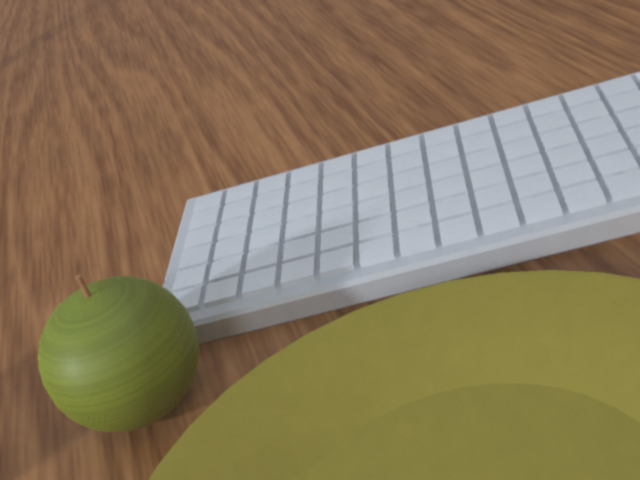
What's the z-distance of the keyboard at 413,212 from the camera (centimetres)? Answer in JSON.
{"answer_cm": 46.1}
Work out how far the spot at pixel 47,34 is from the camera's viewpoint. Give it in centimetres. Answer in JSON.
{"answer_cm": 106.0}
what is distance of the spot at pixel 120,291 to the camera
Give it in centimetres. Answer in JSON.
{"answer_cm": 39.7}
Taking 20 centimeters as the threshold, is the spot at pixel 385,277 beyond it from the camera? Answer in JSON.
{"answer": true}
the depth at the spot at pixel 620,298 (centimetres)? Answer in JSON.
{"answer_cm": 36.4}
Is it the case that the spot at pixel 255,143 lies farther from the camera than the spot at pixel 534,344? Answer in JSON.
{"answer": true}
